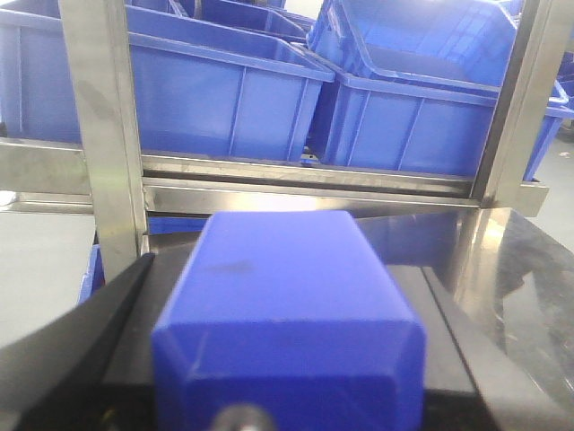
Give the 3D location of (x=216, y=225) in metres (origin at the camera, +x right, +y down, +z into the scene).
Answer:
(-0.014, 0.007, 0.101)

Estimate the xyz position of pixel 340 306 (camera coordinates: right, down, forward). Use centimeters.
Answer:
(1.0, 1.8, 7.1)

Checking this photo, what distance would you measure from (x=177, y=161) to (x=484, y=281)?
450 millimetres

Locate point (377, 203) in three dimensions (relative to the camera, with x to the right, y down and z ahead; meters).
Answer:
(0.167, 0.013, 0.732)

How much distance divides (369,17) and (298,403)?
1011 mm

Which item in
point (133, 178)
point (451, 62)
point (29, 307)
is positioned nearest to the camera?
point (133, 178)

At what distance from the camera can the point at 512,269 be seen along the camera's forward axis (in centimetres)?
60.9

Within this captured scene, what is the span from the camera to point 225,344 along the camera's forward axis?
0.066 metres

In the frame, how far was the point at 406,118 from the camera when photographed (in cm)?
73.9

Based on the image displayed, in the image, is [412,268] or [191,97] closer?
[412,268]

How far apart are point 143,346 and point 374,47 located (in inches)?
40.19

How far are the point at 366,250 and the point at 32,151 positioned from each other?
58.9cm

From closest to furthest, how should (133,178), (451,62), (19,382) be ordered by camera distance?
(19,382) → (133,178) → (451,62)

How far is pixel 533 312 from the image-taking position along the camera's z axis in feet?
1.745

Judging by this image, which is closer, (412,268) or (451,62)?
(412,268)

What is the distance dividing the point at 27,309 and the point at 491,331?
5.045 ft

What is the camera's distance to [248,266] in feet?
0.273

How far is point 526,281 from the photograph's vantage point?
586 mm

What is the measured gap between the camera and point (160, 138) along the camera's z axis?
0.662 m

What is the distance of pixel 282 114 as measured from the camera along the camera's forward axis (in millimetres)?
703

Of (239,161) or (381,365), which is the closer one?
(381,365)

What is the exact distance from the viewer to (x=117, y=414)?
0.073 metres

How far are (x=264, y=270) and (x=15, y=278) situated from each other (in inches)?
74.88
